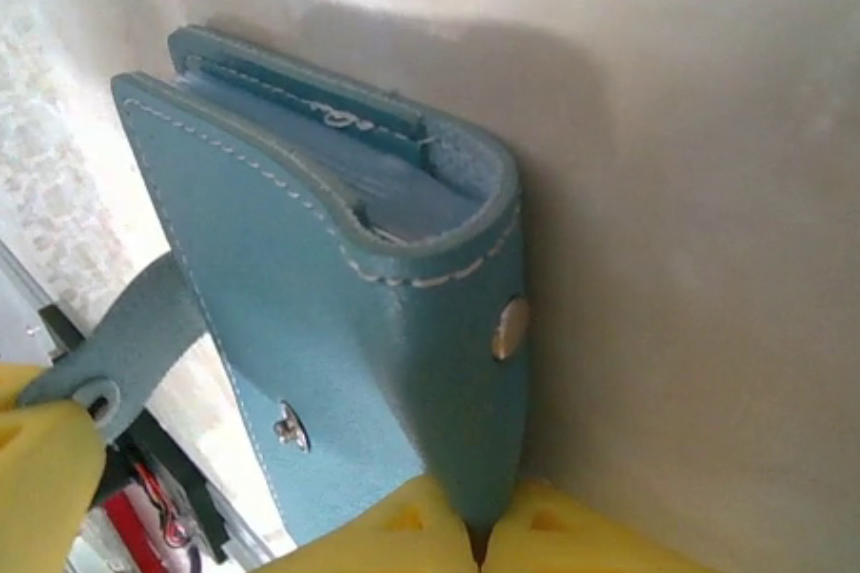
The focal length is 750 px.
jaw alignment to the card holder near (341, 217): left by 0.013 m, up by 0.044 m
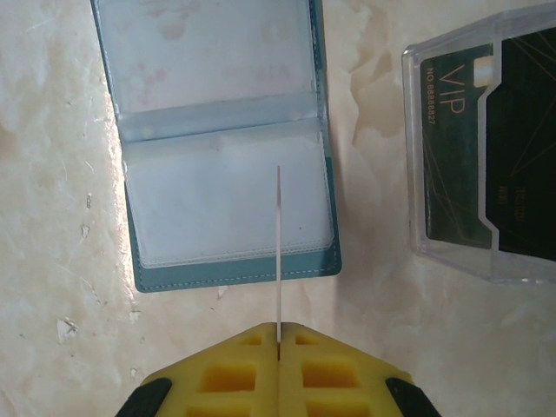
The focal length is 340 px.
jaw alignment to the card holder near (217, 82): left by 0.028 m, up by 0.058 m
